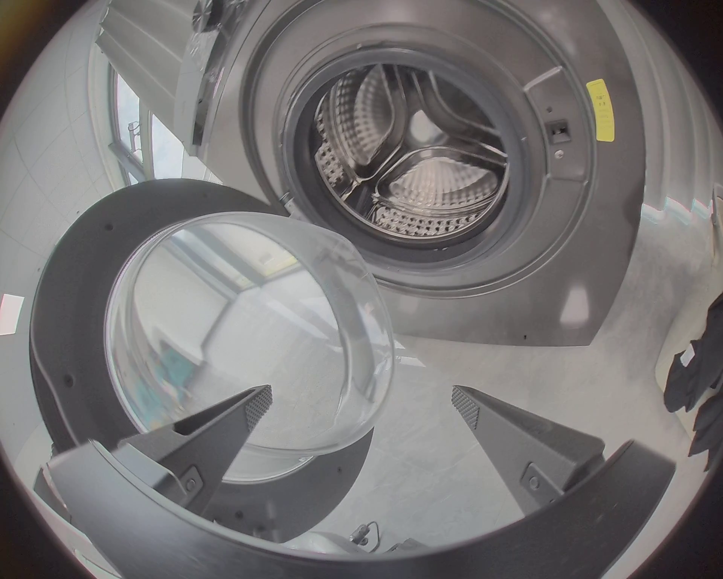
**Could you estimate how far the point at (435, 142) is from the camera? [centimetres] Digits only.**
37.0

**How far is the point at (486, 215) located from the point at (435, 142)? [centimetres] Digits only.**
26.1

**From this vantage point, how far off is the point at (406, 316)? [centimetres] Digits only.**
49.7

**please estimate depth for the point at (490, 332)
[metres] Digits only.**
0.390

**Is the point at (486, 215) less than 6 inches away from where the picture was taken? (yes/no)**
No.

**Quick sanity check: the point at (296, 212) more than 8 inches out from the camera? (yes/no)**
Yes.

